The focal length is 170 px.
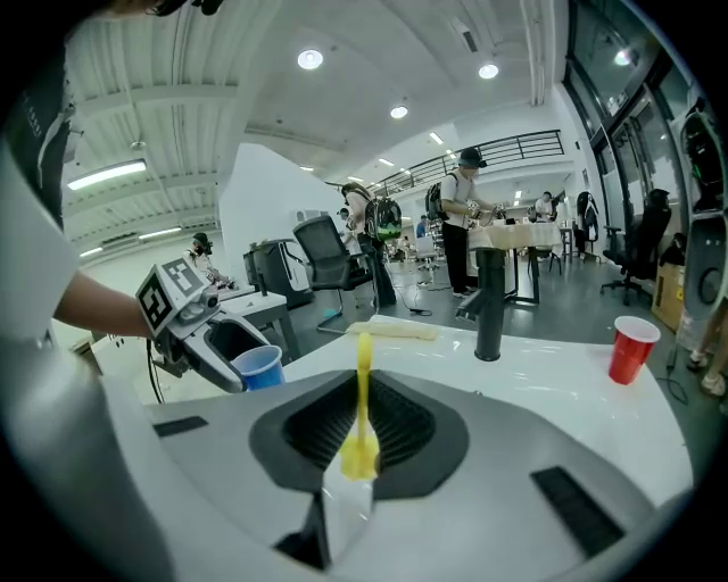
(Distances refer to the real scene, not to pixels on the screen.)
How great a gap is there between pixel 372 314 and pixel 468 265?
3.947 feet

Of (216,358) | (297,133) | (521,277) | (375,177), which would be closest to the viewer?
(216,358)

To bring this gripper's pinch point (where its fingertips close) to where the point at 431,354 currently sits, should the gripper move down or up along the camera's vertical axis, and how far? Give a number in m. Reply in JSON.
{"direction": "down", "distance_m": 0.073}

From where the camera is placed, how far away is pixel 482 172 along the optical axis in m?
3.965

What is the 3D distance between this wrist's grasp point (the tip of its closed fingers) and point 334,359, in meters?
0.253

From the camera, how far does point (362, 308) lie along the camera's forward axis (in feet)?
6.815

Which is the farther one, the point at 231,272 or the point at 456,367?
the point at 231,272

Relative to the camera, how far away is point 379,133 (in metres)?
5.176

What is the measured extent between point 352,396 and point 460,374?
0.225 metres

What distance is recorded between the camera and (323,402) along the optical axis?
0.234 feet

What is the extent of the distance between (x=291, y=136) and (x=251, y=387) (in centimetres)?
787.5

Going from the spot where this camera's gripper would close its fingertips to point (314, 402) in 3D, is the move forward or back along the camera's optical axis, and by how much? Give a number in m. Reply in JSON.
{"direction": "back", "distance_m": 0.039}

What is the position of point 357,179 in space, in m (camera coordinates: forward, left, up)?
(6.863, 0.327, 4.776)

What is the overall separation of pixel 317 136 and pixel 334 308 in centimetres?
695.1

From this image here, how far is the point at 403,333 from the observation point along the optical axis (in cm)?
37.3

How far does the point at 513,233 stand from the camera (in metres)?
1.095

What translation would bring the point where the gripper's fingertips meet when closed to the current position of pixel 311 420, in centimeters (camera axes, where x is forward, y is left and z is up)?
(-4.1, 1.8, -0.8)

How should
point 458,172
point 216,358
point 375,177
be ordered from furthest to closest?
1. point 375,177
2. point 458,172
3. point 216,358

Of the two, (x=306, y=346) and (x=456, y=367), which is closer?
(x=456, y=367)

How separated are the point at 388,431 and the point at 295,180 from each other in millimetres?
4693

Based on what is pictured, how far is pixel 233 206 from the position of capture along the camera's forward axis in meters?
2.377

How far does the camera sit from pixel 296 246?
8.425ft

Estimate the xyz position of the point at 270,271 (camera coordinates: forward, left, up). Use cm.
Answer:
(225.7, 134.9, 22.7)

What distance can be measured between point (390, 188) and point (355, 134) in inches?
102.88

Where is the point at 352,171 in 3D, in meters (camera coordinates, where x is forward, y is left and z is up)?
(6.753, 0.579, 5.134)

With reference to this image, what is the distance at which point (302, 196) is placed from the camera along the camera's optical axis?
3727mm

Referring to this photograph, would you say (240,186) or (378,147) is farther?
(378,147)
